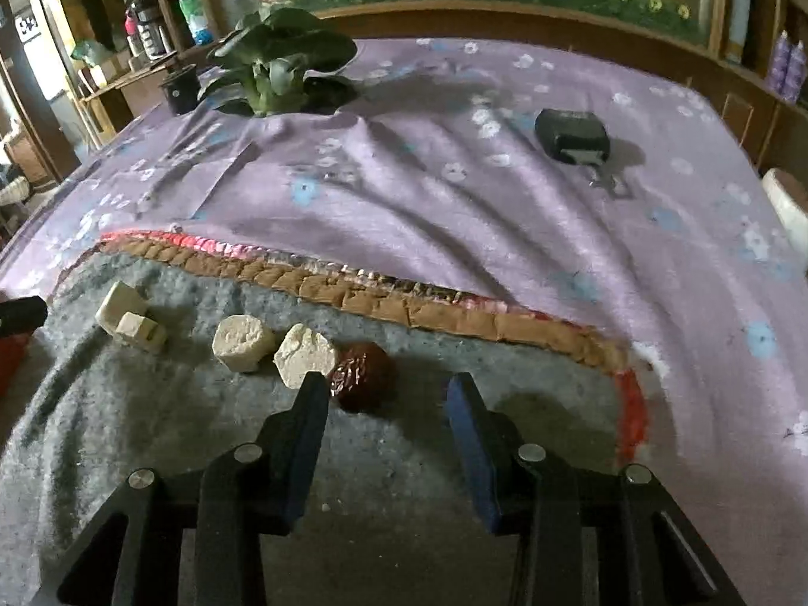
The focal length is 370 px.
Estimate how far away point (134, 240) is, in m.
0.223
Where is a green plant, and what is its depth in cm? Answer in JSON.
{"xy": [266, 57], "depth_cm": 28.1}
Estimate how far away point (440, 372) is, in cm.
13.9
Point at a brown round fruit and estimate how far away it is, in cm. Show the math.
Location: (365, 373)
Endpoints: (343, 408), (382, 349)
Size in pixels = sqrt((382 - 343)**2 + (408 - 349)**2) = 71 px
Physical size ~ 2.7 cm
Distance = focal length * physical size / size in pixels = 370 * 2.7 / 71 = 14.1 cm
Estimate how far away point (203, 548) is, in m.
0.047
